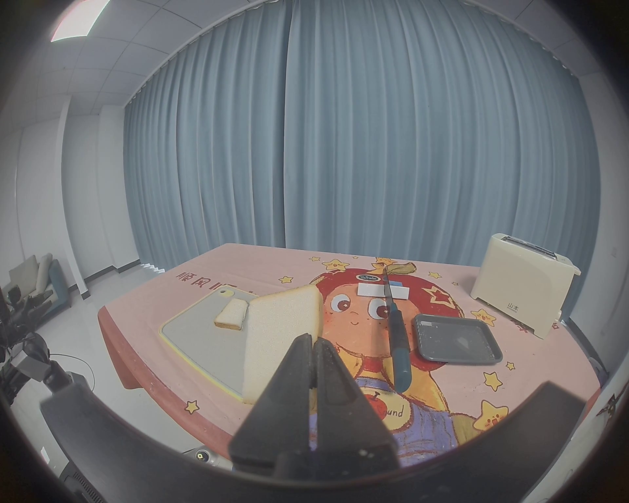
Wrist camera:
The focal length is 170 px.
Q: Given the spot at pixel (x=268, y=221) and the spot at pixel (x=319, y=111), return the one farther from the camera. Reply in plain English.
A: The spot at pixel (x=268, y=221), by depth.
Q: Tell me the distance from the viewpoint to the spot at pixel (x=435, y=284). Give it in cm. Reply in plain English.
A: Roughly 40.3cm.
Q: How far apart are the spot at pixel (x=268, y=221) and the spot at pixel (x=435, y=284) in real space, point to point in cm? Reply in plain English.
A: Roughly 107.8cm in a straight line.
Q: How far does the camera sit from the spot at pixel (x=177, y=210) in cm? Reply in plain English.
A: 148.3cm from the camera.
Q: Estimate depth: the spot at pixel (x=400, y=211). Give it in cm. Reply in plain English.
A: The spot at pixel (x=400, y=211) sits about 94.4cm away.
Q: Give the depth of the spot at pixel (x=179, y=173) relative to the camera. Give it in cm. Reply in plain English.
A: Close to 132.4cm.
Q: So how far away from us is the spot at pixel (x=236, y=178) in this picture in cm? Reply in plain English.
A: It's about 118.3cm away.
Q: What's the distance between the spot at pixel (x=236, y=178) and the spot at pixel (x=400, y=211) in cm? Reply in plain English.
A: Somewhere around 118.3cm.
